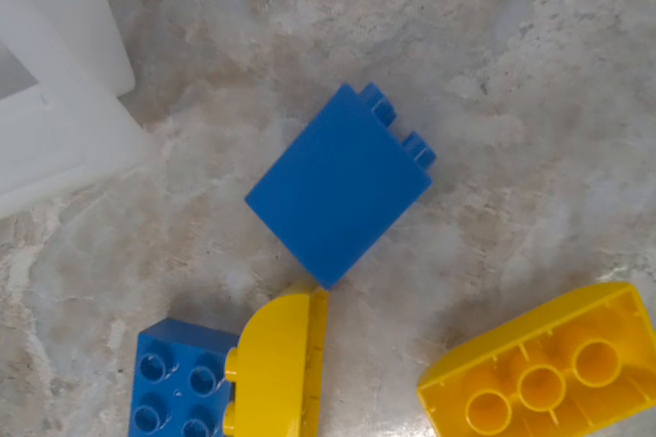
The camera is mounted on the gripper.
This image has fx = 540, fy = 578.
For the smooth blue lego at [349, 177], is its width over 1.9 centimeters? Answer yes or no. Yes
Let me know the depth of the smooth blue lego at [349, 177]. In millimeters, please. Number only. 137
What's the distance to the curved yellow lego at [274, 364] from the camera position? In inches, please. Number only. 5.9
